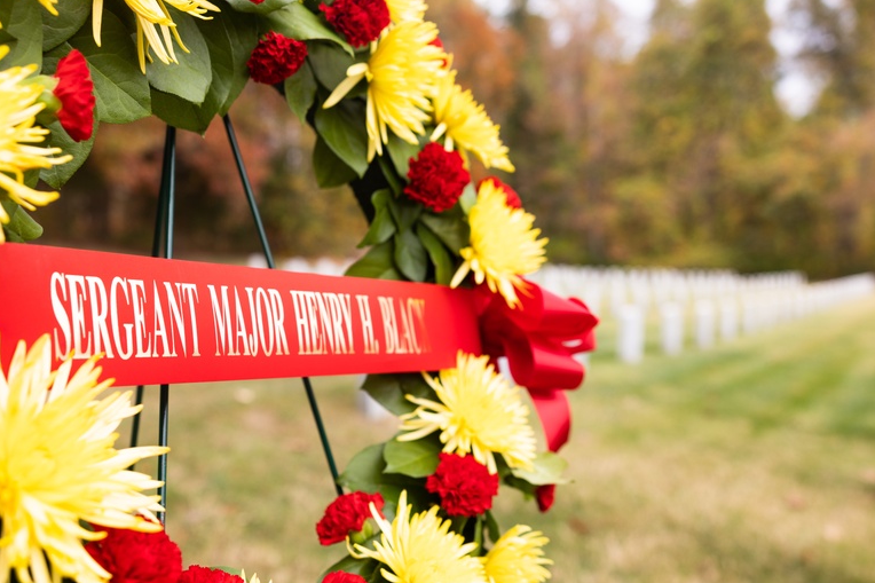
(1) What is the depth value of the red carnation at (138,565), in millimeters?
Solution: Approximately 496 millimeters
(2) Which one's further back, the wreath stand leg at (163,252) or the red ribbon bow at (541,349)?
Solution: The red ribbon bow
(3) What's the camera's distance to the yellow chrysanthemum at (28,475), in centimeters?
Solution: Approximately 44.5 centimeters
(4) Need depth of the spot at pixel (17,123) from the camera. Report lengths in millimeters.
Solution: Approximately 469 millimeters
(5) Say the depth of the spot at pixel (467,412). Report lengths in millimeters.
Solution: Approximately 805 millimeters
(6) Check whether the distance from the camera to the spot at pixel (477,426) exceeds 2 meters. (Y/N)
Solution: N
